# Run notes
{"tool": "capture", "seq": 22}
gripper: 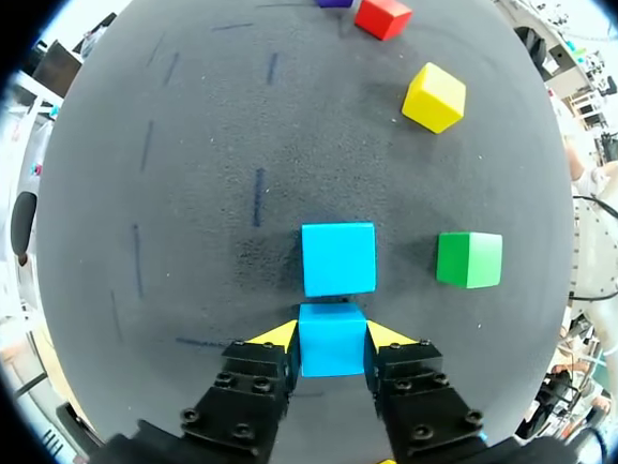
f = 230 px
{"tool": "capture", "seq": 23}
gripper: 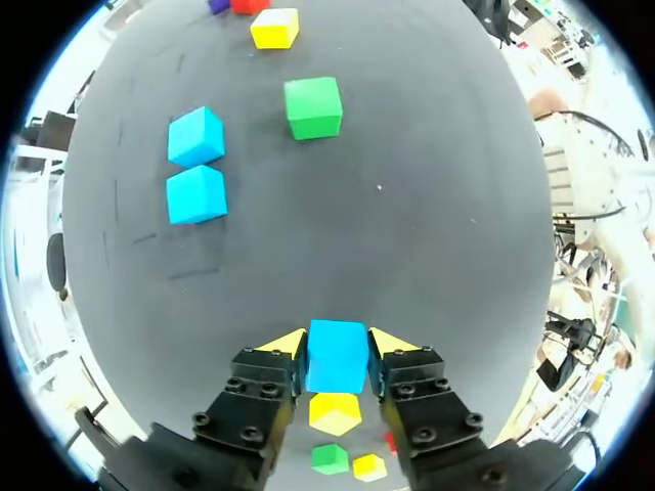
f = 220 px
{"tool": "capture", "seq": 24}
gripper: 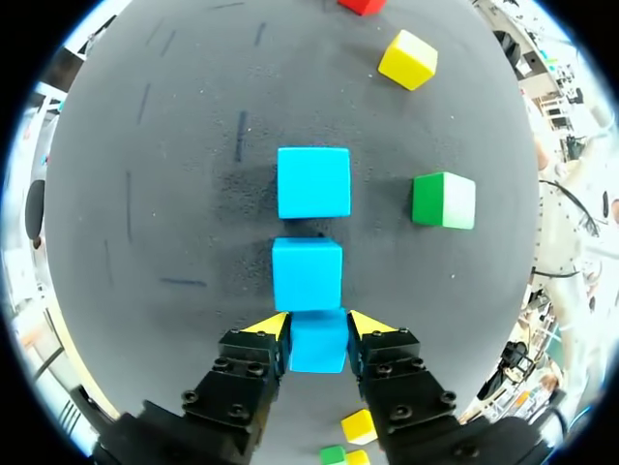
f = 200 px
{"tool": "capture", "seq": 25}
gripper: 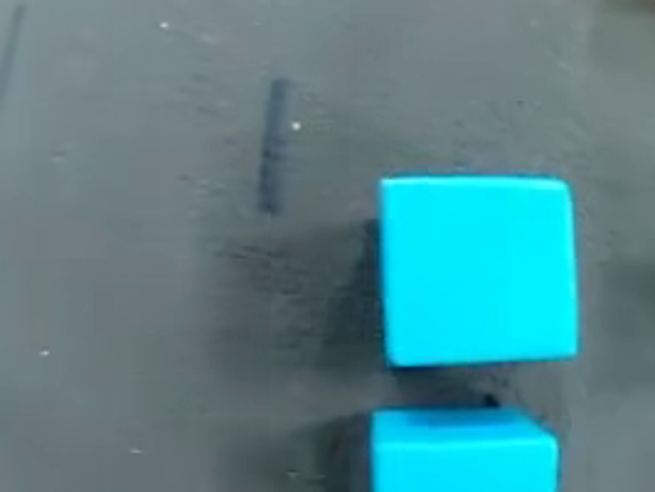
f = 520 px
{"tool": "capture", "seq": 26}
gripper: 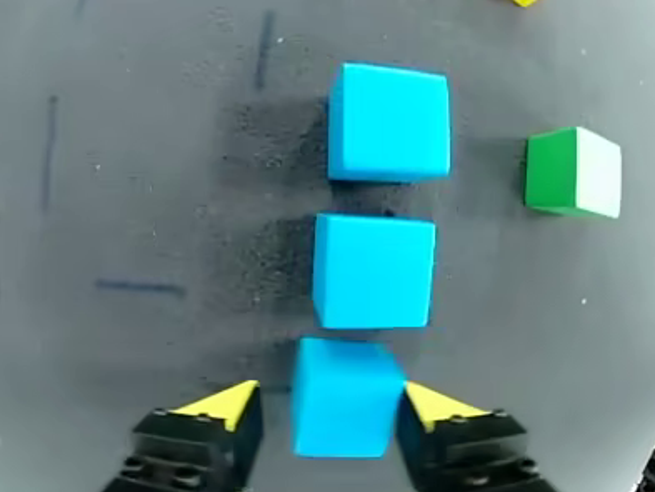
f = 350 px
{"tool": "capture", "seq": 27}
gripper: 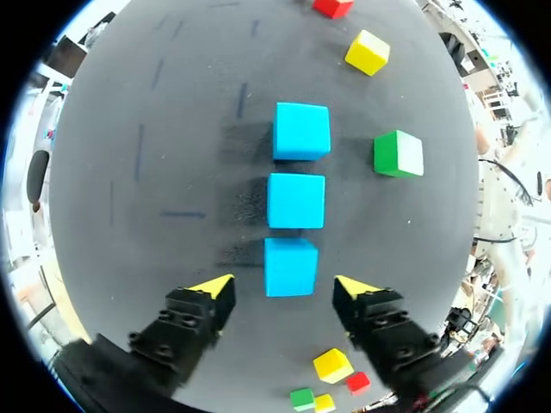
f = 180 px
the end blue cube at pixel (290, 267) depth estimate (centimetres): 10.2
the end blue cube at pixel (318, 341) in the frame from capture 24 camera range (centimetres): 8.9
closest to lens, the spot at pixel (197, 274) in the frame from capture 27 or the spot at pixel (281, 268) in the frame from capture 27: spot at pixel (281, 268) in the frame from capture 27
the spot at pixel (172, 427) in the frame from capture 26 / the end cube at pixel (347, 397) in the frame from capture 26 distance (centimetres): 5.0
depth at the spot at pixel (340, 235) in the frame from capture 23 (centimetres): 14.0
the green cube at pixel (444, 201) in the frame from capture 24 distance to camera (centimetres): 9.2
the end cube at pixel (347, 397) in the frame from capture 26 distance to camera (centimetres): 9.6
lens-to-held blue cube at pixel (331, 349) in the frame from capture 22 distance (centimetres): 9.1
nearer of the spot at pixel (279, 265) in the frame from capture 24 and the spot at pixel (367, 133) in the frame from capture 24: spot at pixel (279, 265) in the frame from capture 24
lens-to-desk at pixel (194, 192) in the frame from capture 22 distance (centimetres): 11.7
